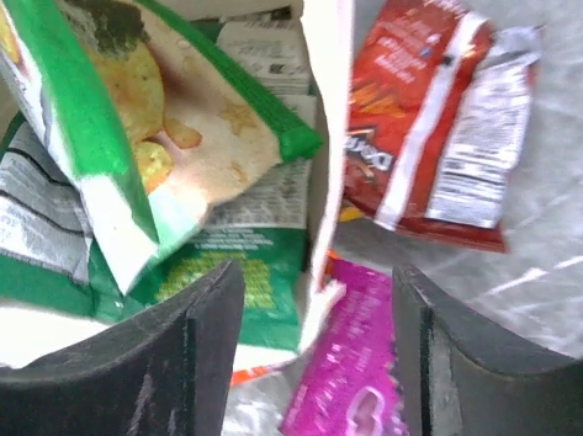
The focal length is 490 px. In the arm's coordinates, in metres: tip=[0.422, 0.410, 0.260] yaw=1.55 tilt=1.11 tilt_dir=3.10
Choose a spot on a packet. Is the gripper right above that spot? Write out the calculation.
Packet: pixel (443, 81)
Going straight down, the gripper lands at: (322, 282)
Gap right in the picture ≈ 0.100 m
Gap up in the picture ≈ 0.181 m
Picture right, in the arm's axes = (cos(yaw), sin(yaw)) = (cos(1.55), sin(1.55)) = (0.021, 1.000)
Picture up, in the arm's axes = (-sin(yaw), cos(yaw)) = (-1.000, 0.021)
Move = gap right × picture right + gap up × picture up = 0.100 × (0.021, 1.000) + 0.181 × (-1.000, 0.021) = (-0.179, 0.104) m
Target = tip + move = (0.422, 0.410) + (-0.179, 0.104) = (0.243, 0.514) m
Length of the move = √((-0.179)² + 0.104²) = 0.207 m
Lined up (within 0.02 m)? 0.207 ≥ 0.02, so no
